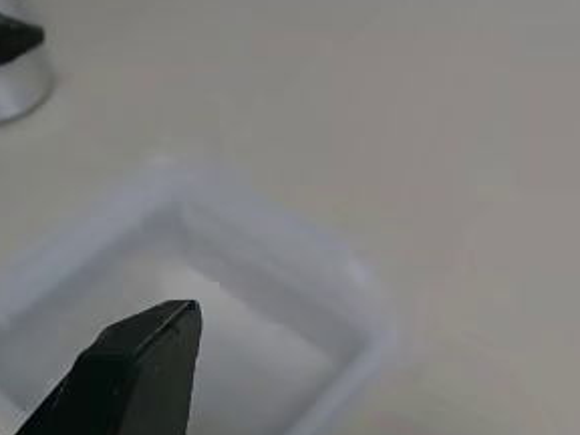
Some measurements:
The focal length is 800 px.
the spot at 9,262 to the box at 240,359 straight line (centimeters): 11.0
the spot at 315,421 range from camera (centimeters): 25.0
range the spot at 303,365 to the spot at 315,421 (centimeters): 2.4
which nearer the spot at 303,365 vs the spot at 9,262: spot at 303,365
depth of the box at 240,359 (centimeters): 27.4
the spot at 526,59 camera distance (centimeters): 38.9
distance between the spot at 143,87 and the spot at 526,59 (centimeters): 18.9
3D distance between the spot at 202,117 and the spot at 341,150 (centimeters): 7.1
